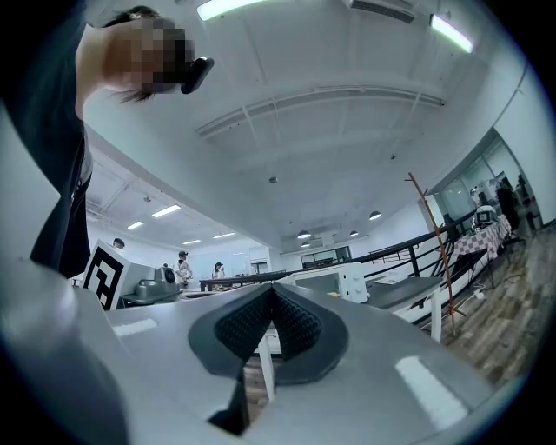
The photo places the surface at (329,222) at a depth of 20 ft.
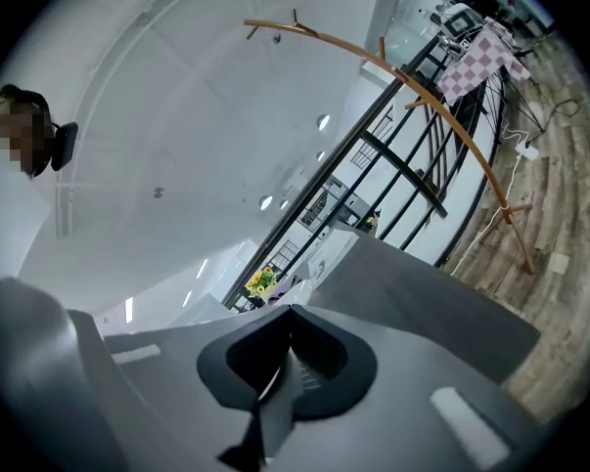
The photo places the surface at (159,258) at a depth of 7 ft.
